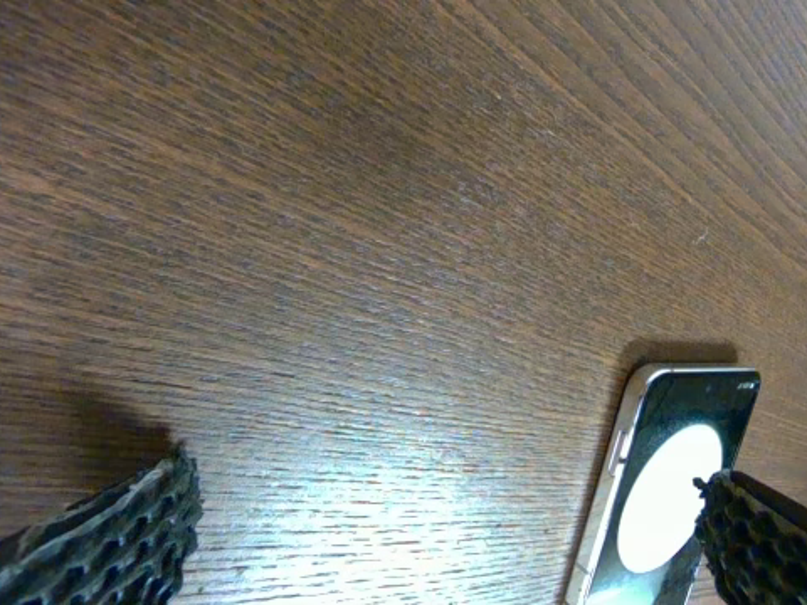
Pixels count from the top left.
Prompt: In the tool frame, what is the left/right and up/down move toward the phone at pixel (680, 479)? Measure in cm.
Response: right by 7.6 cm / down by 6.4 cm

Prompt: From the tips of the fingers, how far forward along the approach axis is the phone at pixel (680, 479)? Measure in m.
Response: about 0.071 m

